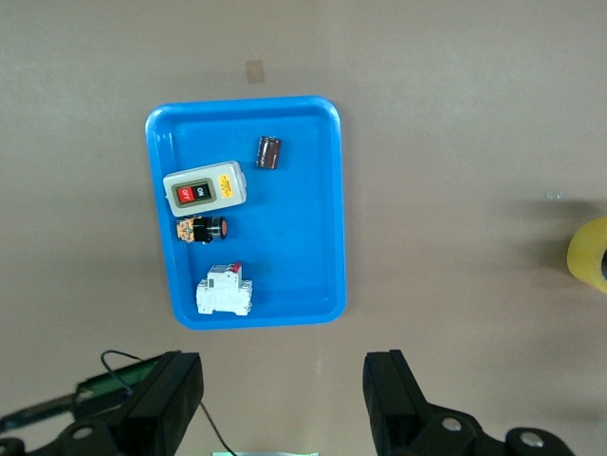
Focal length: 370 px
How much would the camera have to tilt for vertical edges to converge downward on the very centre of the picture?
14°.

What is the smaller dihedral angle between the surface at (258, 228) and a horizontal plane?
0°.

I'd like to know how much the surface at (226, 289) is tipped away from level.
2°.

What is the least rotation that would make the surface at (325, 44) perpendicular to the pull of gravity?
0°.

